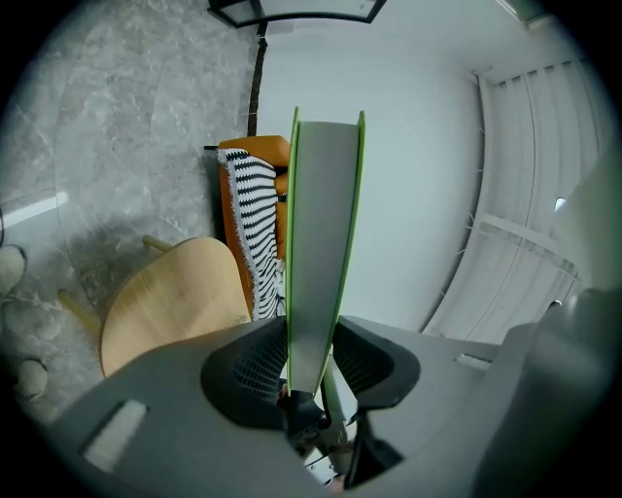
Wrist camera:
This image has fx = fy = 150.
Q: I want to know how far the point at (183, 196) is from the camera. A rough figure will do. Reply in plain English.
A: Somewhere near 0.6 m.
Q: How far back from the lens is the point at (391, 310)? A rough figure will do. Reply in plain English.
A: Around 1.9 m.
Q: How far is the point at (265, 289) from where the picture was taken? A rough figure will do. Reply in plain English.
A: It's about 1.1 m away.
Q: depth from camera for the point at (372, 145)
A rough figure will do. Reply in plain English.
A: It's about 1.1 m away.
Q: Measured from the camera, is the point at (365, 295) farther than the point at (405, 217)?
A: Yes
